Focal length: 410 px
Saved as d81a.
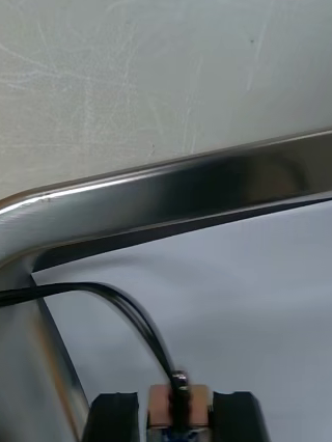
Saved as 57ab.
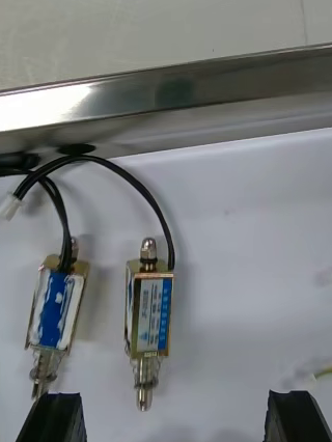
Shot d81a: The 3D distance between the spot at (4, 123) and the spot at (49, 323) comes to 2 inches.
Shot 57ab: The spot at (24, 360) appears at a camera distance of 6 inches.
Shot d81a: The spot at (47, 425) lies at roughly 5 inches from the camera.
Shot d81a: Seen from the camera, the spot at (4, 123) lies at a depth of 4 inches.
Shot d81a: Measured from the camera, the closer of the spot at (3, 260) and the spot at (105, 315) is the spot at (3, 260).
